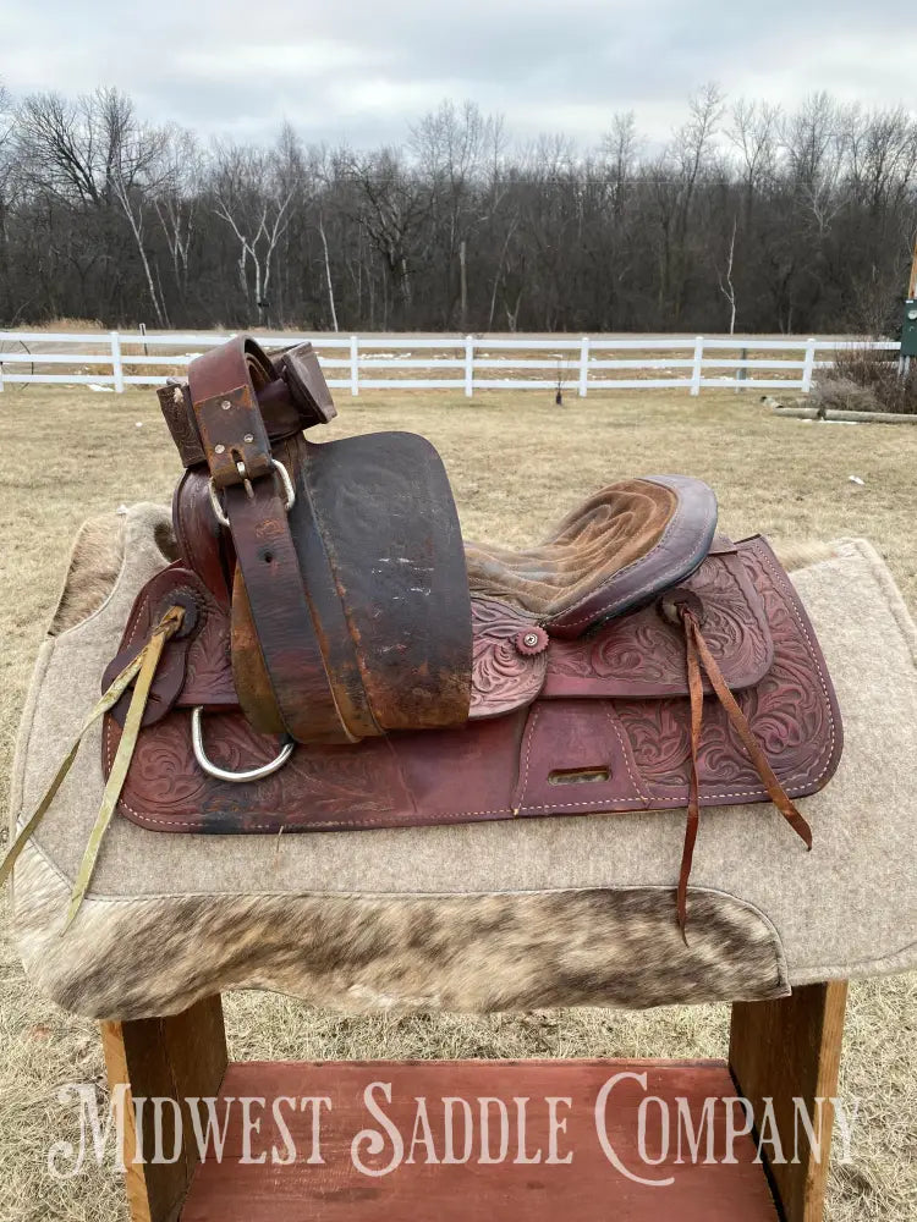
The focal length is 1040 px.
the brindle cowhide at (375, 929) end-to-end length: 65 cm.
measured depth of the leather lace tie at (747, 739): 85 cm.
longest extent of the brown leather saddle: 59 cm.
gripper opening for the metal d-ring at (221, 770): 8 cm.
